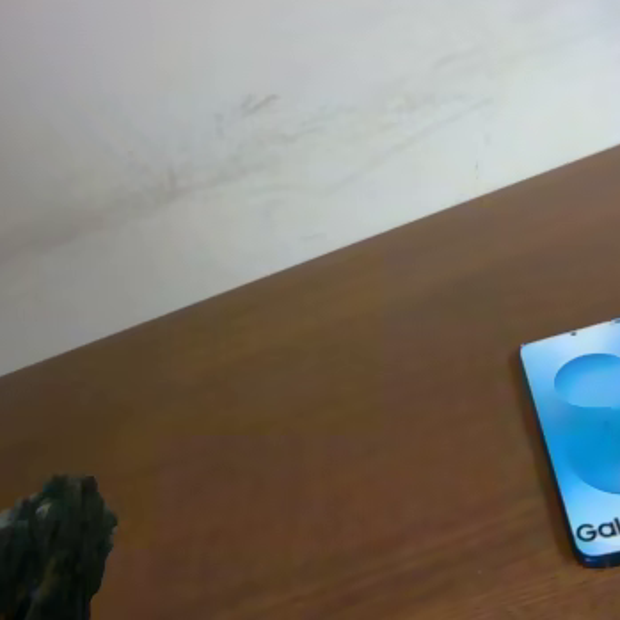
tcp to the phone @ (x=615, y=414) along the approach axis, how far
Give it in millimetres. around 177 mm
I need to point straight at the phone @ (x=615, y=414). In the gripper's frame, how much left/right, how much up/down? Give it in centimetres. right: 12.3 cm / down: 11.6 cm
